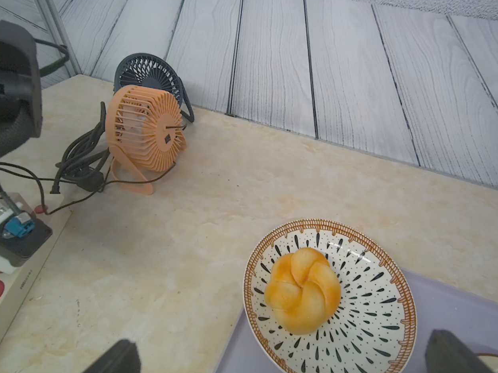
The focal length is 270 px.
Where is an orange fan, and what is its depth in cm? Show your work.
Pixel: (142, 126)
Endpoints: (106, 137), (183, 126)
Apparent size = sqrt((183 - 106)^2 + (137 - 126)^2) = 78 px
Actual size: about 12.4 cm
Distance = focal length * actual size / apparent size = 270 * 12.4 / 78 = 42.9 cm
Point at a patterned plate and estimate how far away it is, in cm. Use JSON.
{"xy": [346, 359], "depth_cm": 28.6}
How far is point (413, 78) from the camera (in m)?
0.484
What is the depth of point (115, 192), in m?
0.444
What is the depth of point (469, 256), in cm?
39.8
